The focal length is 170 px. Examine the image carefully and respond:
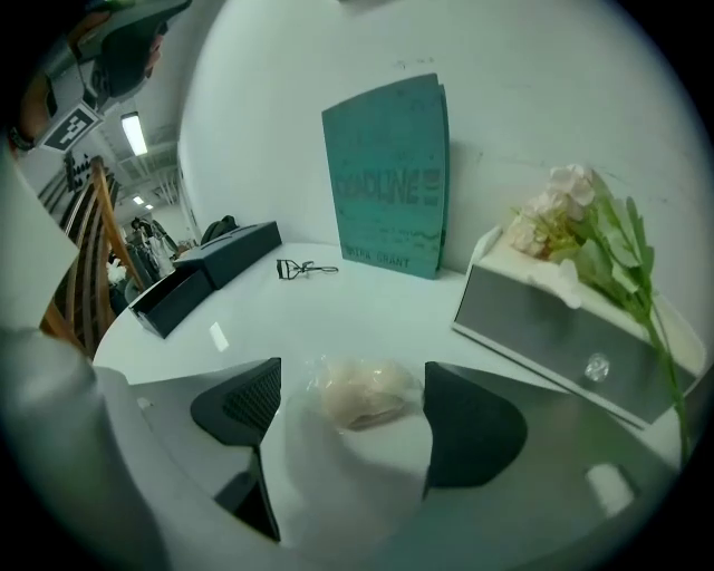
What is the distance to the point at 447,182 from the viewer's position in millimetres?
163

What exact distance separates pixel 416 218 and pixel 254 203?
60.1cm

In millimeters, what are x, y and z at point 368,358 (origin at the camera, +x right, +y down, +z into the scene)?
(13, 68, 137)

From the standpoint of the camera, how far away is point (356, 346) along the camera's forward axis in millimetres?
150

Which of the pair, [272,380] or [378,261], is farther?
[378,261]

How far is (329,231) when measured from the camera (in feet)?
1.225

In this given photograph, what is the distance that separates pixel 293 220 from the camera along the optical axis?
1.428 feet

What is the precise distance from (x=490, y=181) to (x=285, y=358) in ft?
1.009

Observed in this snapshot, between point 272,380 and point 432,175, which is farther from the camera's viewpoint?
point 432,175

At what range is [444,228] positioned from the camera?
0.193 meters

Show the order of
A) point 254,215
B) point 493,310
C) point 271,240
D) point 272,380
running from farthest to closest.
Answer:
point 254,215 → point 271,240 → point 493,310 → point 272,380

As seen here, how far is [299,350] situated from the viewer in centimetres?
15.1

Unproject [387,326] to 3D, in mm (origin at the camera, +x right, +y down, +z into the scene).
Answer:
(34, 47, 166)

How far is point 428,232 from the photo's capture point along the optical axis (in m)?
0.192

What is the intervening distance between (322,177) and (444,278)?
297 mm

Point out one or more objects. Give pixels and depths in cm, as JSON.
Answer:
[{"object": "thin black eyelash curler", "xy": [298, 267], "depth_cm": 30.4}]

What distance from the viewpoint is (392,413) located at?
0.312 feet

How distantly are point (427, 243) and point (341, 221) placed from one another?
0.460 feet
